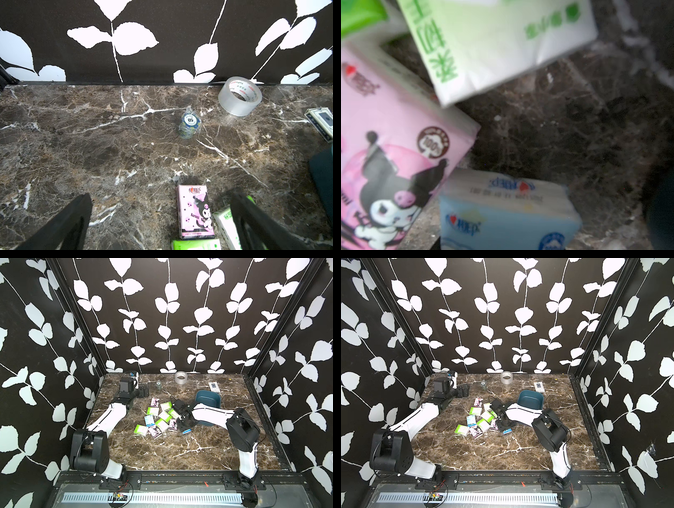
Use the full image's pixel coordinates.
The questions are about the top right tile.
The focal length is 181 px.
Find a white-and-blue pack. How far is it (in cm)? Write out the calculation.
Pixel: (506, 223)
Edge pixels: (440, 231), (577, 231)
Size in the image = 577 − 440 = 137 px
True size ≈ 4.7 cm
Distance = focal length × true size ÷ size in the image = 181 × 4.7 ÷ 137 = 6.2 cm
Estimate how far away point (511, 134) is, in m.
0.092
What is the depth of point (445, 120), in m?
0.062
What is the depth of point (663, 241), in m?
0.089
